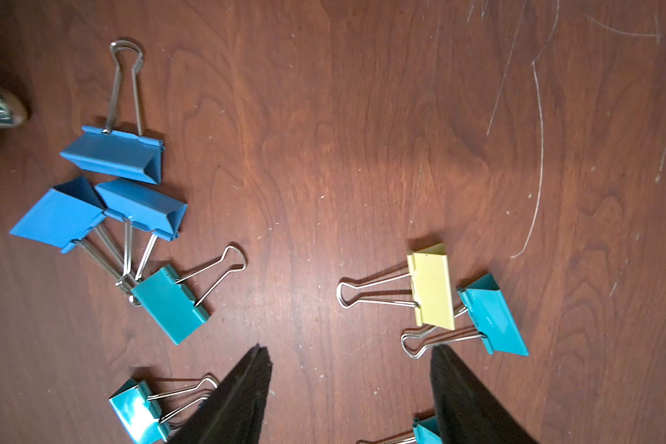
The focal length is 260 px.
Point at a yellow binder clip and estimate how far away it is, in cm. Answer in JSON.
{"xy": [429, 275], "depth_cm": 17.5}
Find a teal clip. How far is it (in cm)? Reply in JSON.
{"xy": [180, 314], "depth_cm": 19.6}
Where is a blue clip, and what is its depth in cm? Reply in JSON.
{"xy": [67, 213], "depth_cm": 18.1}
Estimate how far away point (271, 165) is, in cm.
18.0
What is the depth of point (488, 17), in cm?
15.4
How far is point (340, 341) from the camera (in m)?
0.206
